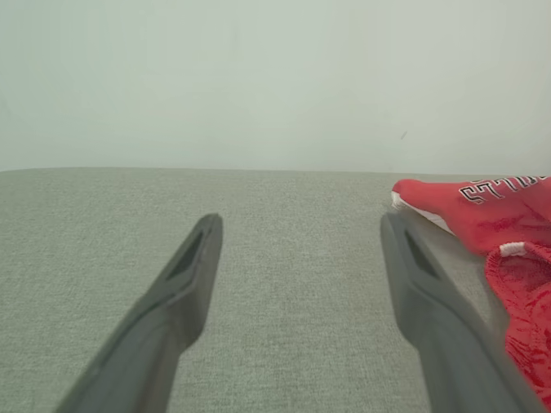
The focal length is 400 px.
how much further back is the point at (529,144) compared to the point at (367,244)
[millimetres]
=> About 330 mm.
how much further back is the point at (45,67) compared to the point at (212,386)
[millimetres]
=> About 338 mm.
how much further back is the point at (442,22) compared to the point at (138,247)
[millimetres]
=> About 248 mm.
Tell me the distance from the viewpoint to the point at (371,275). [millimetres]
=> Approximately 288 mm.
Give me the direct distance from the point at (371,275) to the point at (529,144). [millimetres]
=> Around 541 mm, point to point.
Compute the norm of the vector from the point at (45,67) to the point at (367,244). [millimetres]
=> It's about 503 mm.
